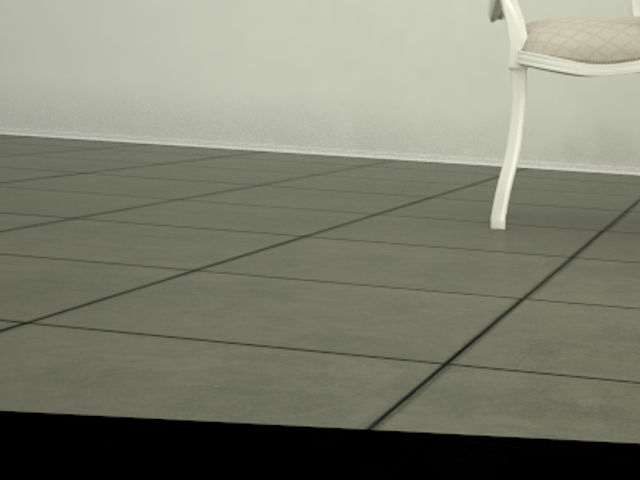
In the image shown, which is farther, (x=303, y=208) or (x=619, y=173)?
(x=619, y=173)

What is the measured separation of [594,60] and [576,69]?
0.05 m

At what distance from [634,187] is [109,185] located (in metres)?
2.02

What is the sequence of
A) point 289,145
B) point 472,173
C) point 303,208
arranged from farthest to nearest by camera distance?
point 289,145
point 472,173
point 303,208

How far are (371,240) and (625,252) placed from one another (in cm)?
58

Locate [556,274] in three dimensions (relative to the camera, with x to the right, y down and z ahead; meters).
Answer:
(0.47, 0.07, 2.71)

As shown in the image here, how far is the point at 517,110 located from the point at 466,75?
2.58m

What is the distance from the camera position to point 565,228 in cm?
355

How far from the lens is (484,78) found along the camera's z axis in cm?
598

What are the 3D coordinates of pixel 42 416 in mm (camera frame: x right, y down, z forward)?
(-368, 229, 1929)

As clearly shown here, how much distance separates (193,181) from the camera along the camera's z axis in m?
4.54

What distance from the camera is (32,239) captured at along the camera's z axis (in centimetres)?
294

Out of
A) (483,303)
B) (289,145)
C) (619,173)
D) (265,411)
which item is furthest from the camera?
(289,145)

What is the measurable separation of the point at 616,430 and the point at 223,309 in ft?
2.72

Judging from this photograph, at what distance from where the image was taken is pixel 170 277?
2.50m

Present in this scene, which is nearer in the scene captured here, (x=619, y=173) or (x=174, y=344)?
(x=174, y=344)

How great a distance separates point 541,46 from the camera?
3.38 m

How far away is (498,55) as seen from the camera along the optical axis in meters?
5.95

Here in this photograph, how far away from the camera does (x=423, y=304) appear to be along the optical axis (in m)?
2.30

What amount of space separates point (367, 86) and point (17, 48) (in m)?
1.79

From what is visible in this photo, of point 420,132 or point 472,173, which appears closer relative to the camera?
point 472,173

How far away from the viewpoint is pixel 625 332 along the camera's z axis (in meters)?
2.11

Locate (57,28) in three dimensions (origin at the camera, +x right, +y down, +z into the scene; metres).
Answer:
(-1.27, -1.02, 6.63)
